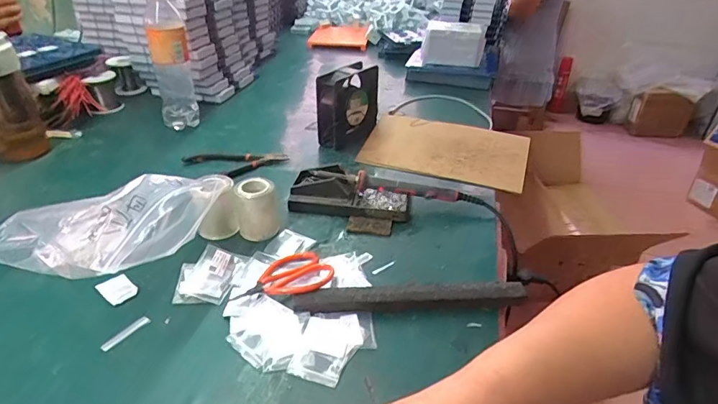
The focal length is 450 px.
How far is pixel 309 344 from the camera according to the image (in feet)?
1.41

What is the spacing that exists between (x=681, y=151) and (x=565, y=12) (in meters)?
0.93

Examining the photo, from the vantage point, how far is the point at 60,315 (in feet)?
1.49

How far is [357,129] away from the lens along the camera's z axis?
31.15 inches

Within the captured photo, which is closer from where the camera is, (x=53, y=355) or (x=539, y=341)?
(x=539, y=341)

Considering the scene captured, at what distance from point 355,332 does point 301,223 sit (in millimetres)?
201

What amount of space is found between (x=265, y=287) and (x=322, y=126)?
36.0 cm

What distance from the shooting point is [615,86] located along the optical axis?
2.30m

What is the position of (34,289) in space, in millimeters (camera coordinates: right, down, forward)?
(-342, 92, 480)

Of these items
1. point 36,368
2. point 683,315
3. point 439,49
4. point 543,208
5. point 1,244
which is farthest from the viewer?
point 543,208

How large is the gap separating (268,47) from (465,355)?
981 millimetres

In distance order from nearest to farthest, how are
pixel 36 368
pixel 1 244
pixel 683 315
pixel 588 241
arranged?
pixel 683 315, pixel 36 368, pixel 1 244, pixel 588 241

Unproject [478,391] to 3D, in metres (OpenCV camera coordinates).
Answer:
(0.075, 0.119, 0.284)

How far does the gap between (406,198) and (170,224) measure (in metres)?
0.30

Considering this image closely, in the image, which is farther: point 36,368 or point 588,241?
point 588,241

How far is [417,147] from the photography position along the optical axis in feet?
2.48

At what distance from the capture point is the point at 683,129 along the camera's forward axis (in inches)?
88.06

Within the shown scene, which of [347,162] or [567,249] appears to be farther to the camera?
[567,249]

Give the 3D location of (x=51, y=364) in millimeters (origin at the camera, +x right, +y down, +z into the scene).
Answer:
(-277, 147, 410)

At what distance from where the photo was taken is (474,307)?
464 millimetres

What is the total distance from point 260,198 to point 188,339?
176mm

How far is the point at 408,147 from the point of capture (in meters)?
0.76

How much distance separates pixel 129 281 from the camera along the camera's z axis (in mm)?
492
